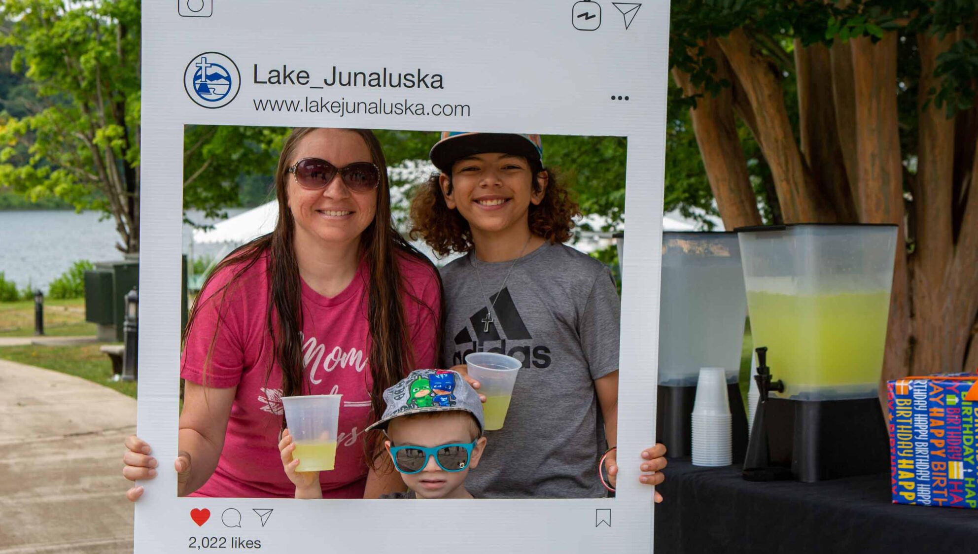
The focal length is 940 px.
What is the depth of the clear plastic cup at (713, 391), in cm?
325.2
